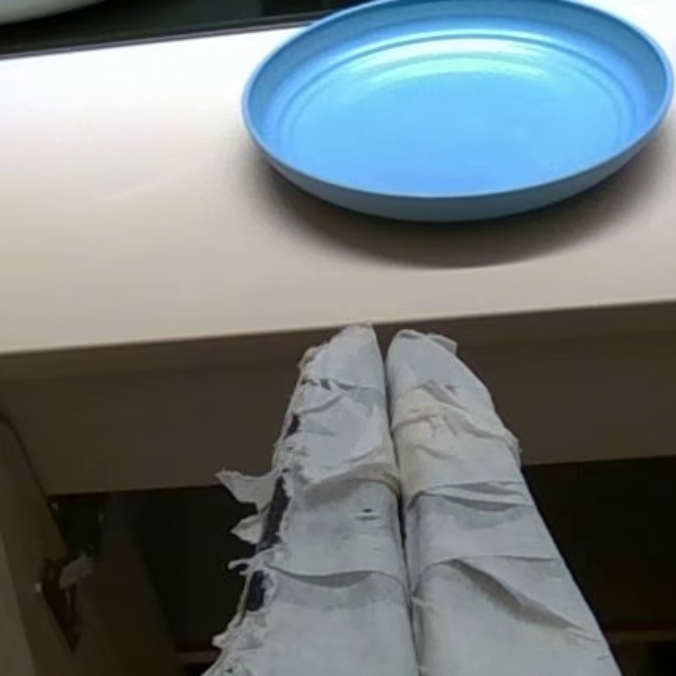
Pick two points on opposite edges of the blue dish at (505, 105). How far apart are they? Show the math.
Real span ≈ 19.6 cm
Edge pixels: (243, 105), (668, 105)
Span in pixels = 668 - 243 = 425 px
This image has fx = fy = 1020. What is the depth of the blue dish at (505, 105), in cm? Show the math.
Distance from the camera = focal length * real span / span in pixels = 1020 * 19.6 / 425 = 47.0 cm
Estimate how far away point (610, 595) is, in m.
0.763
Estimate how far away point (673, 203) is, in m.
0.431
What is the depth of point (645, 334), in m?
0.403
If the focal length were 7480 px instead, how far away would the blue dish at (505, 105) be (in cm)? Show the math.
Distance from the camera = focal length * real span / span in pixels = 7480 * 19.6 / 425 = 345.0 cm
